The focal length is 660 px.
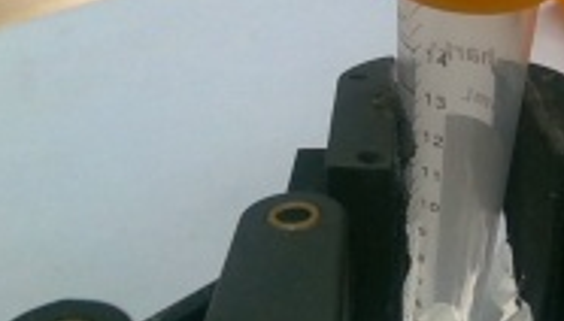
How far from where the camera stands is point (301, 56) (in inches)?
12.90

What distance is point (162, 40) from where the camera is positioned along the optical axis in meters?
0.337

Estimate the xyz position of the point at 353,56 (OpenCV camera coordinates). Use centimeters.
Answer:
(3.6, -5.3, 32.7)

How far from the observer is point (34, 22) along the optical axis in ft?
1.144

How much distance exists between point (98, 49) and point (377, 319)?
0.912ft

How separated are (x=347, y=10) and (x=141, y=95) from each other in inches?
4.71

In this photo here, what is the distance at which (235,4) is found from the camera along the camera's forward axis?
0.359 m

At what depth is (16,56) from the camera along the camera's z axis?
12.98 inches

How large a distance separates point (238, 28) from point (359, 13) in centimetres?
6.6

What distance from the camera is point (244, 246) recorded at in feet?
0.228

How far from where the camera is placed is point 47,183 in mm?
276

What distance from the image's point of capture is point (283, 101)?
1.005 ft

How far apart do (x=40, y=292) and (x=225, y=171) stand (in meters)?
0.079

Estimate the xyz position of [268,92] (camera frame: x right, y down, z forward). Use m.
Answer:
(-0.005, -0.032, 0.309)

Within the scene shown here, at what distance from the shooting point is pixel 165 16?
0.351 meters

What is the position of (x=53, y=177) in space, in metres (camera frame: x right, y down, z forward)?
(-0.089, 0.006, 0.278)
